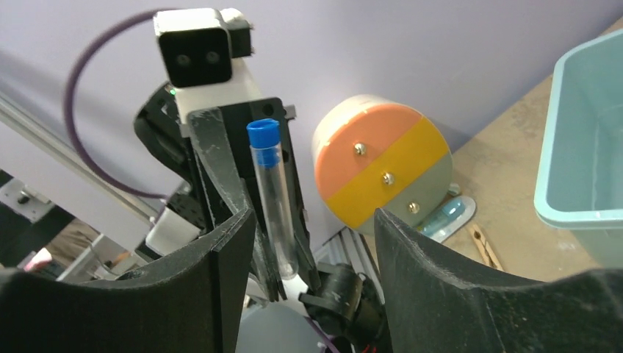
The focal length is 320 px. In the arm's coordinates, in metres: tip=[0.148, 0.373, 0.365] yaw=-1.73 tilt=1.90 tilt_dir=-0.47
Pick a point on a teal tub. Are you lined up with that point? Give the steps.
Teal tub: pixel (578, 194)
Where the gripper would land if it went straight down: (314, 214)
Gap right in the image ≈ 0.162 m
Gap up in the image ≈ 0.180 m
Image right, in the arm's axes = (cos(yaw), sin(yaw)) = (cos(-1.73), sin(-1.73)) = (-0.159, -0.987)
Image up, in the arm's axes = (-sin(yaw), cos(yaw)) = (0.987, -0.159)
Move = gap right · image right + gap up · image up = 0.162 · (-0.159, -0.987) + 0.180 · (0.987, -0.159) = (0.152, -0.189) m
Goal = tip + move = (0.148, 0.373) + (0.152, -0.189) = (0.300, 0.184) m
Length of the move = √(0.152² + (-0.189)²) = 0.243 m
Lined up (within 0.02 m)? 0.243 ≥ 0.02, so no
